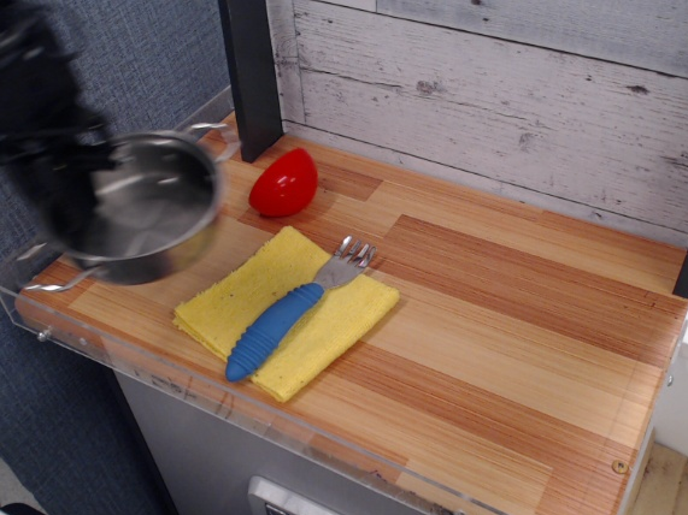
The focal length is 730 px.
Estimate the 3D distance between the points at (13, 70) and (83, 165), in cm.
5.6
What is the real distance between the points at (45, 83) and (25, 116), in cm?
2.2
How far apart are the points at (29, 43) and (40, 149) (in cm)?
5.6
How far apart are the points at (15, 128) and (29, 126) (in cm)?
0.9
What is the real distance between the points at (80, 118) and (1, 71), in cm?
4.0
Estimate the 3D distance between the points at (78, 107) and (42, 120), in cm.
1.9
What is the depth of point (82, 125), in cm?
36.7
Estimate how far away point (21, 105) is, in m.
0.362
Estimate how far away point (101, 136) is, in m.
0.372
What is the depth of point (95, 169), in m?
0.387
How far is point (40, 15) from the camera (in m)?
0.372
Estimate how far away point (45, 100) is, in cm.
37.7
